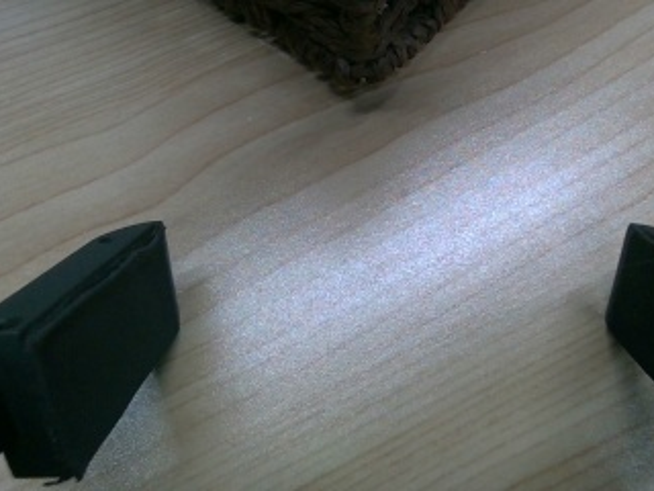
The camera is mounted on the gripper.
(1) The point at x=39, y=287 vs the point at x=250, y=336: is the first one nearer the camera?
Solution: Yes.
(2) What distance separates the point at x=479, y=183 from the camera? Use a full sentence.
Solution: The point at x=479, y=183 lies at roughly 108 mm from the camera.
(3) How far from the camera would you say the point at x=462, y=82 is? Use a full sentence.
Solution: The distance from the camera to the point at x=462, y=82 is 121 mm.
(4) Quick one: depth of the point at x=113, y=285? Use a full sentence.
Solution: From the lens, the point at x=113, y=285 is about 71 mm away.
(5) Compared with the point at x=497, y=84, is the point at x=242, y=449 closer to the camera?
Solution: Yes.
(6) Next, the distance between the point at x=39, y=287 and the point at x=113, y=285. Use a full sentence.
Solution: Going straight from the point at x=39, y=287 to the point at x=113, y=285 covers 9 mm.
